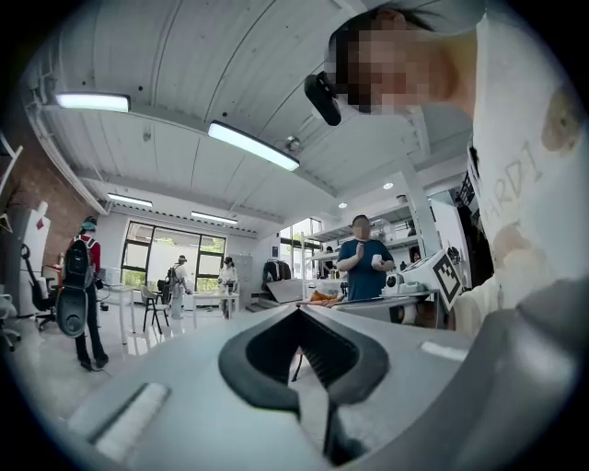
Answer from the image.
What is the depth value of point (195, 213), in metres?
Roughly 2.879 m

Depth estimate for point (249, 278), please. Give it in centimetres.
Roughly 480.0 cm

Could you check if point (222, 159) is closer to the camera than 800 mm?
No

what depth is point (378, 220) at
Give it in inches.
Roughly 65.4 in

